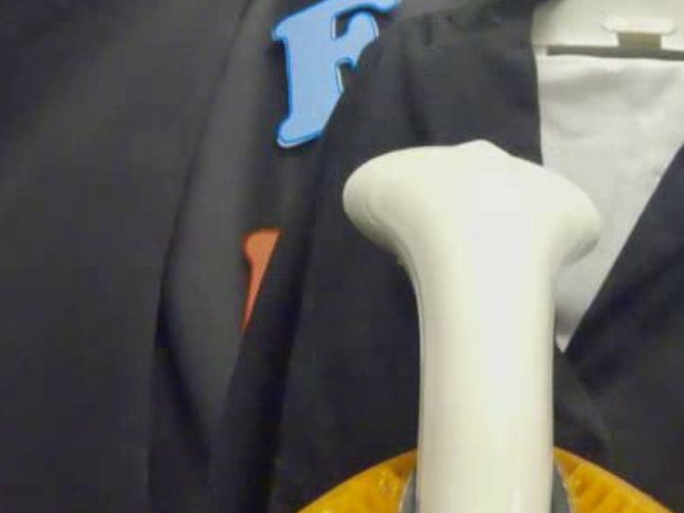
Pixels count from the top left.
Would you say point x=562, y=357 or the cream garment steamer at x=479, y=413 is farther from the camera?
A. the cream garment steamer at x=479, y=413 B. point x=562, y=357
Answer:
B.
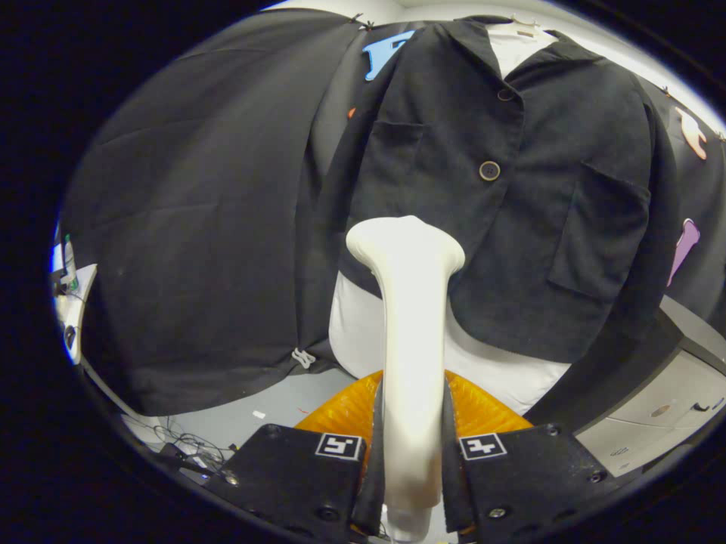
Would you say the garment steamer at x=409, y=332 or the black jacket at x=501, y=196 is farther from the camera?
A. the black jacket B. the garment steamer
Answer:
A.
